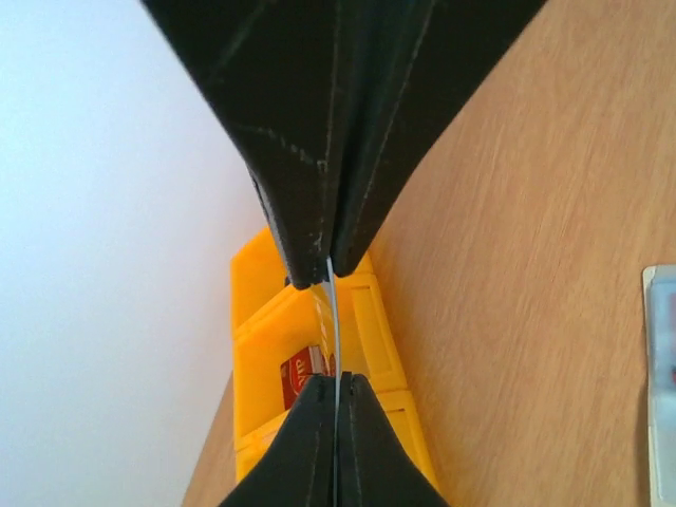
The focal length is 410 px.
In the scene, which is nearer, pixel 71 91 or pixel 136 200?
pixel 71 91

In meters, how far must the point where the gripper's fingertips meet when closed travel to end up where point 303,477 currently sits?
0.042

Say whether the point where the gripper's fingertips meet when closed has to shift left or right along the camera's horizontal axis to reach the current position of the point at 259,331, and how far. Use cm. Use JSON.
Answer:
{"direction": "left", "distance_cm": 8.2}

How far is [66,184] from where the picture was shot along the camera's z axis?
17.55 inches

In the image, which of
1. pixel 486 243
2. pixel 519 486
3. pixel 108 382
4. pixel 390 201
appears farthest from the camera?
pixel 108 382

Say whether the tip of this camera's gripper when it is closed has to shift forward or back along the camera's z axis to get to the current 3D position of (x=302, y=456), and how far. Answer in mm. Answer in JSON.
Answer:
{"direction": "back", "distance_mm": 37}

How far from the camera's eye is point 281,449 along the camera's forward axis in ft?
0.197

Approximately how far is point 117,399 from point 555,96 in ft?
1.913

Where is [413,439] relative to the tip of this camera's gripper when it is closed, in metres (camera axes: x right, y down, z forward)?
(0.060, 0.111, 0.219)

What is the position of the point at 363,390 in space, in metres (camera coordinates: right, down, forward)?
(0.006, 0.027, 0.081)

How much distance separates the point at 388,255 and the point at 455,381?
0.505ft

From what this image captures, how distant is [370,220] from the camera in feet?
0.232

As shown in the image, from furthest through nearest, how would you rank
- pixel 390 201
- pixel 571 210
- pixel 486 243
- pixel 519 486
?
pixel 486 243 → pixel 571 210 → pixel 519 486 → pixel 390 201

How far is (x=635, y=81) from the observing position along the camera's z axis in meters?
0.316

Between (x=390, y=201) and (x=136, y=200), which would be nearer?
(x=390, y=201)

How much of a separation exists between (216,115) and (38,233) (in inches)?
19.60

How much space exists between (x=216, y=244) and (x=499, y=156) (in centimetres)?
36.9

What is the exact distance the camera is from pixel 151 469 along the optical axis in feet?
1.789

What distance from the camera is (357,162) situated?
0.060m

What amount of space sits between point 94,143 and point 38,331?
0.216m

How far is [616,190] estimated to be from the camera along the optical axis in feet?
0.985

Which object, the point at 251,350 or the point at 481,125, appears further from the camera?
the point at 251,350

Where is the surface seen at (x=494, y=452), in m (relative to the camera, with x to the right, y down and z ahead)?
(0.117, 0.148, 0.300)

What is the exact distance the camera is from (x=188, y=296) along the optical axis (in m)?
0.546

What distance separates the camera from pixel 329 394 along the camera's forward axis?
8.1 cm

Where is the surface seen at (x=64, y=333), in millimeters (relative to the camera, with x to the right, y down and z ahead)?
(-305, 94, 464)

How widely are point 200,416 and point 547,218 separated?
1.668ft
